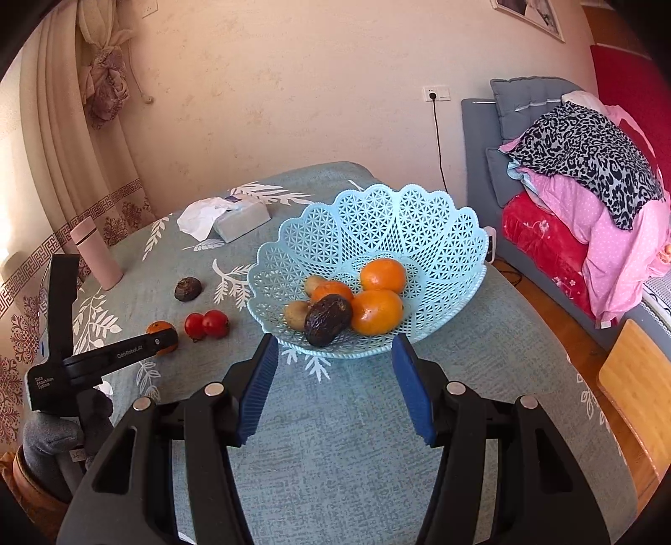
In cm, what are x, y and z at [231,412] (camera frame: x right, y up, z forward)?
(-3.1, -4.3, 6.8)

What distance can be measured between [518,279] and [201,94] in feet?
5.890

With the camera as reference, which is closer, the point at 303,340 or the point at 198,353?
the point at 303,340

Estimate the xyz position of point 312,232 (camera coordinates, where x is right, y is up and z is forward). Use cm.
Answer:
(-2.3, 5.0, 30.0)

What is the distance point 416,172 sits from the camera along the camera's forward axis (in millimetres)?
1269

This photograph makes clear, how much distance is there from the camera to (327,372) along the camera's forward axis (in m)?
0.195

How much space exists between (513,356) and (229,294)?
11.88 inches

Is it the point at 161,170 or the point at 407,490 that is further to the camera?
the point at 161,170

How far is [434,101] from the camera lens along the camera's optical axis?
1.062 m

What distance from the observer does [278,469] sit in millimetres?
132

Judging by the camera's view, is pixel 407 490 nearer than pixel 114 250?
Yes

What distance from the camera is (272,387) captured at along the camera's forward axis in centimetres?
19.2

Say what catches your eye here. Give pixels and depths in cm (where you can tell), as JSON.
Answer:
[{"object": "wooden board", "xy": [638, 390]}, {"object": "light blue lattice basket", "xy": [378, 218], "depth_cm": 29.6}, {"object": "orange", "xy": [162, 326], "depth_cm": 23.4}]

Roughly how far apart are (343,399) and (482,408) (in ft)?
0.414

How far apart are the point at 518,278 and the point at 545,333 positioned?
1.284 metres

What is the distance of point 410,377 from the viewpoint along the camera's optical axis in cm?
8.8

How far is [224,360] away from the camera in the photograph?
0.221m

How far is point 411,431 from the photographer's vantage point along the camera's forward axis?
0.452 feet
